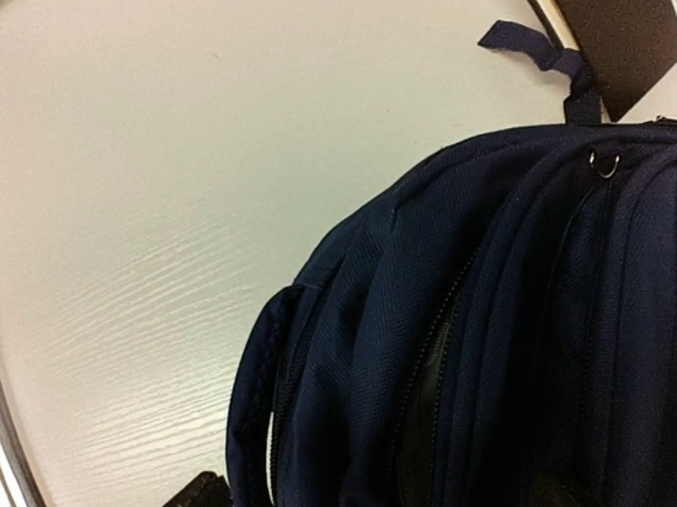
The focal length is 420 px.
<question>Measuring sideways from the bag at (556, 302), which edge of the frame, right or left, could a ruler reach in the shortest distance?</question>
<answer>right</answer>
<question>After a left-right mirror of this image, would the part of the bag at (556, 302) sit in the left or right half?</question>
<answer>left</answer>
